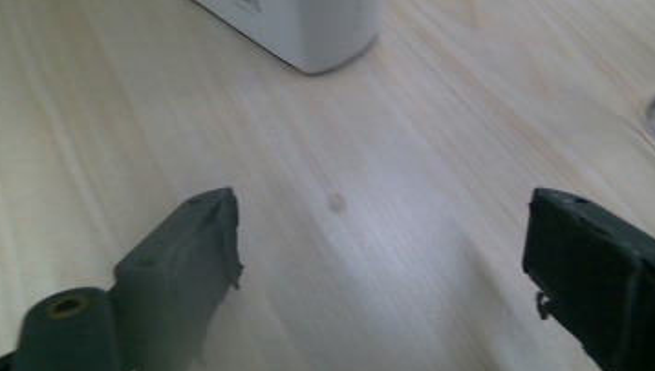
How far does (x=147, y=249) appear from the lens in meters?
0.07

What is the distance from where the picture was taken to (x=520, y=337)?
0.11m

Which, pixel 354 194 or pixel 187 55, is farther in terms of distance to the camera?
pixel 187 55

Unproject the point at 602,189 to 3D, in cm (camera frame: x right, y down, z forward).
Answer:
(9.2, 0.1, 12.7)

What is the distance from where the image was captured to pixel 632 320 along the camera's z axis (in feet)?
0.21

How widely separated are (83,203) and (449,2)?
157 mm

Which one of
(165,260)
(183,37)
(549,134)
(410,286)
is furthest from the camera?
(183,37)

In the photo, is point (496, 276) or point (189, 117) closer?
point (496, 276)

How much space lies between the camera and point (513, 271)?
11.7 centimetres

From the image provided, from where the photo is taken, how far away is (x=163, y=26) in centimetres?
16.1

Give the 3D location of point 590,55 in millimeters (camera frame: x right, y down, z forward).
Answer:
(104, -51, 151)

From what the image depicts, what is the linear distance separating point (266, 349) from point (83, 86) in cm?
11.6

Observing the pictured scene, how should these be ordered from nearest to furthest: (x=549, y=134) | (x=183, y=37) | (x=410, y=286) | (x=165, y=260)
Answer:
(x=165, y=260)
(x=410, y=286)
(x=549, y=134)
(x=183, y=37)

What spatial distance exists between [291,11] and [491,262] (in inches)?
3.88

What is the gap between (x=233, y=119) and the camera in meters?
0.14

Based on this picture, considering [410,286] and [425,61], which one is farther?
[425,61]

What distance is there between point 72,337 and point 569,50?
7.06 inches

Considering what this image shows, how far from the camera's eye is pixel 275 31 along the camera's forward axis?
13.9 cm

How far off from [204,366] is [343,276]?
45 millimetres

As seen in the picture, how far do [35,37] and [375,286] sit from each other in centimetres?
16.0

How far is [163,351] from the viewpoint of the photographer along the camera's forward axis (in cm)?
6.5

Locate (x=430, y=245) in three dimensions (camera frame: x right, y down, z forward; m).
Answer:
(0.032, 0.019, 0.121)

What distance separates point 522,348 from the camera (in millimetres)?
108
